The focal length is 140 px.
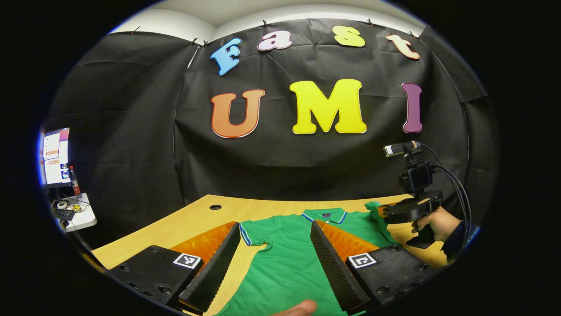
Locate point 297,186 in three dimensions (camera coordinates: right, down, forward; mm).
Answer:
(77, 139, 618)

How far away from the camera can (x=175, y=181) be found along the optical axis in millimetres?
669

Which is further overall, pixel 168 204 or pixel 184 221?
pixel 168 204

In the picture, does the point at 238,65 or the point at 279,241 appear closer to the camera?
the point at 279,241

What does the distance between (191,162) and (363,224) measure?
87.3 centimetres

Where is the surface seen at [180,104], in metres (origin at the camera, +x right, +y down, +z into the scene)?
(-0.606, -0.379, 0.638)

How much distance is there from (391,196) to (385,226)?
0.356m

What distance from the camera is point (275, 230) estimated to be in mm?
354

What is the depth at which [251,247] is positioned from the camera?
0.285 meters

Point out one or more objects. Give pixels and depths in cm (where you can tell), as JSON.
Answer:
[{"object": "wooden table", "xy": [193, 221], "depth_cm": 38.8}, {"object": "monitor", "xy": [55, 155]}, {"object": "green polo shirt", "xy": [284, 259], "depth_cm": 23.2}]

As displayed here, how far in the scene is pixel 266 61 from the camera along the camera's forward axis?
0.548 m

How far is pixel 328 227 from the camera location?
0.119 m

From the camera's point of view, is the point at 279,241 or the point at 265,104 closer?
the point at 279,241

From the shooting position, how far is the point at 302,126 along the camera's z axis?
564 mm

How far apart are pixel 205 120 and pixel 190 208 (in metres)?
0.495

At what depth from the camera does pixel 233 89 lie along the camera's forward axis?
605 mm

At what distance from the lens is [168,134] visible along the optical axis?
0.620 metres

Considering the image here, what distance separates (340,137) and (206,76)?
82.9 cm
